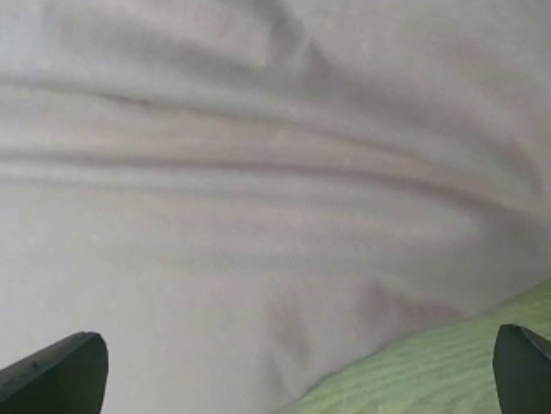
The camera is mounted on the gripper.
### The spot at pixel (x=412, y=21) nearer to the lens than the spot at pixel (x=23, y=147)? (Y/N)
Y

### I'd like the distance from the camera to the spot at pixel (x=31, y=159). A rough figure will do.
30cm

### Give an estimate of the distance between the spot at pixel (x=135, y=30) and the spot at pixel (x=23, y=147). A rough figure will do.
8cm

### Please verify whether the lens is less than 10cm from the spot at pixel (x=131, y=133). (Y/N)
N

### What's the depth to the spot at pixel (x=309, y=319)? A rough figure will do.
24cm

### Would the spot at pixel (x=135, y=30) be more than 43cm from the camera in this shot? (Y/N)
N

